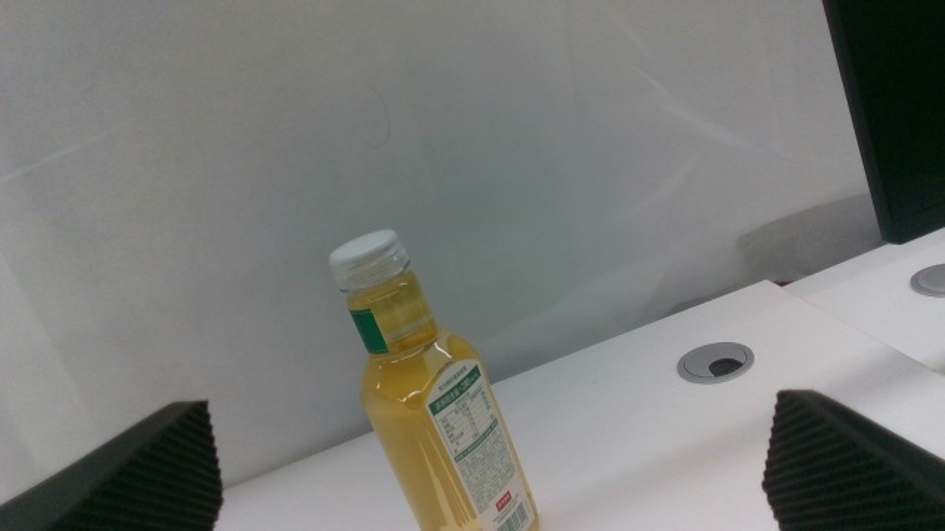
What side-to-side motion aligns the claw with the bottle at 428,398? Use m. Close to 0.028 m left.
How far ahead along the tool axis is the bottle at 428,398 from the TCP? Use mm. Approx. 199 mm.
